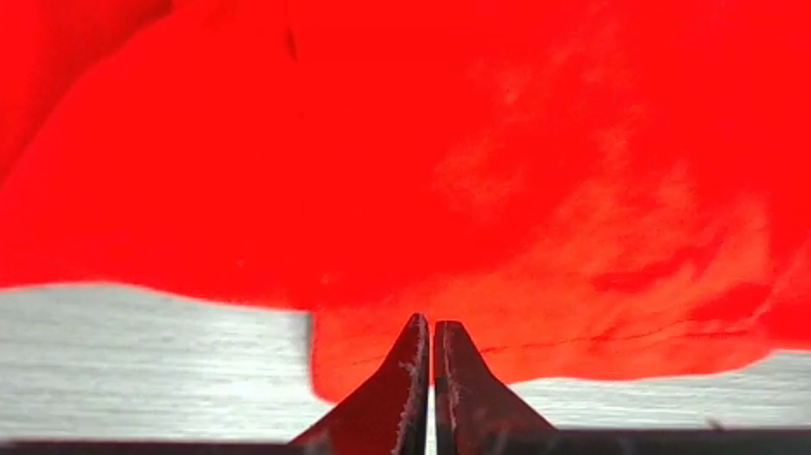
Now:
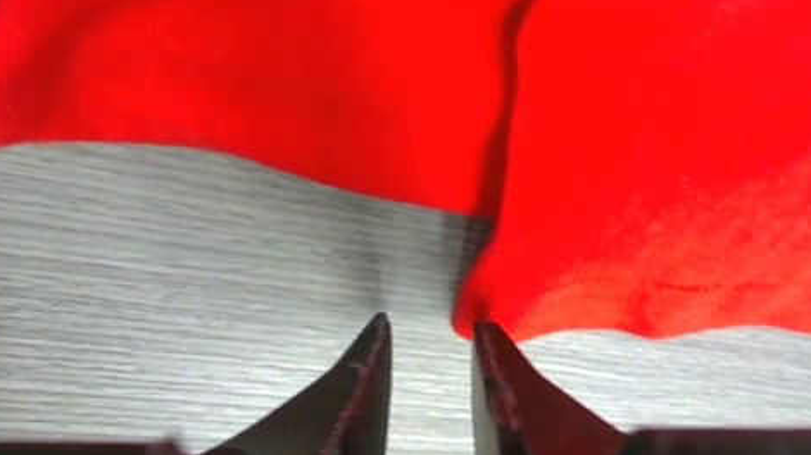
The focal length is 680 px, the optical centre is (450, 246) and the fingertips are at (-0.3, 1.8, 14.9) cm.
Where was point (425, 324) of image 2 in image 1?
[294, 391]
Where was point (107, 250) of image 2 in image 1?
[53, 354]
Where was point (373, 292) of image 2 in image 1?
[249, 370]
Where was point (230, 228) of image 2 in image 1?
[138, 332]
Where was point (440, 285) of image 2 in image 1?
[297, 360]
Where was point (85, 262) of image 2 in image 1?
[38, 364]
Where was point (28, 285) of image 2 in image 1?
out of view
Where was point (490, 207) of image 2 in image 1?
[308, 302]
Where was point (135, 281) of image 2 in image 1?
[74, 374]
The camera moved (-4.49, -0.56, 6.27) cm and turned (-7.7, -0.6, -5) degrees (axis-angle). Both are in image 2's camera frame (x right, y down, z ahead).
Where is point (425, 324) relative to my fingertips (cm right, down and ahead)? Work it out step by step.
In image 1: (294, 391)
Lens distortion: small
Without the rotation = (294, 391) rotated by (7.7, 0.6, 5) degrees = (296, 284)
Disparity in x = 296 - 425 = -129 px
Pixels from centre = 296 - 450 = -154 px
Depth = (focal length * move right - pixels from centre * move ahead) / disparity = (680 * (-4.49) - (-154) * 6.27) / (-129) = (-3053.2 - (-965.58)) / (-129) = -2087.62 / (-129) = 16.2 cm
Right of the camera = (x - centre x) * depth / focal length = (425 - 450) * 16.2 / 680 = -0.6 cm
Down from the camera = (y - centre y) * depth / focal length = (324 - 246) * 16.2 / 680 = 1.9 cm
From the fingertips = (right, down, depth) - fingertips = (-0.6, 1.9, 16.2) - (-0.3, 1.8, 14.9) = (-0.3, 0.1, 1.3) cm
If I closed now, would that point be between the fingertips? maybe
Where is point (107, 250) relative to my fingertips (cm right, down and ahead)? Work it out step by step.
In image 1: (53, 354)
Lens distortion: small
Without the rotation = (53, 354) rotated by (7.7, 0.6, 5) degrees = (62, 227)
Disparity in x = 62 - 107 = -45 px
Pixels from centre = 62 - 450 = -388 px
Depth = (focal length * move right - pixels from centre * move ahead) / disparity = (680 * (-4.49) - (-388) * 6.27) / (-45) = (-3053.2 - (-2432.76)) / (-45) = -620.44 / (-45) = 13.8 cm
Right of the camera = (x - centre x) * depth / focal length = (107 - 450) * 13.8 / 680 = -7.0 cm
Down from the camera = (y - centre y) * depth / focal length = (250 - 246) * 13.8 / 680 = 0.1 cm
From the fingertips = (right, down, depth) - fingertips = (-7.0, 0.1, 13.8) - (-0.3, 1.8, 14.9) = (-6.7, -1.7, -1.1) cm
If I closed now, would that point be between the fingertips? no
